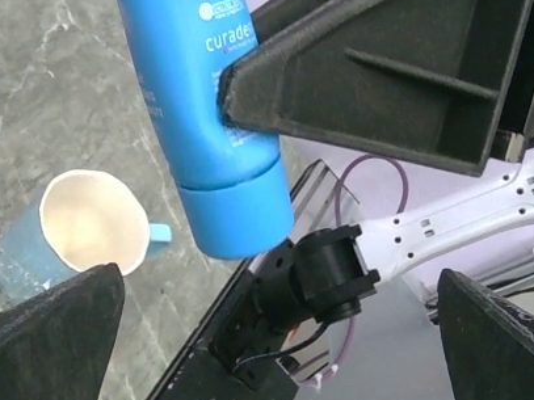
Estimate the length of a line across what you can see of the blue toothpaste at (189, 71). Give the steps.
Real size: about 2.4 cm
Endpoints: (140, 84), (239, 58)
Size in pixels = sqrt((239 - 140)^2 + (84 - 58)^2) = 102 px
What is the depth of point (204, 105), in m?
0.132
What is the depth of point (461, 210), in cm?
53.8
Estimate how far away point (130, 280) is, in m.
0.528
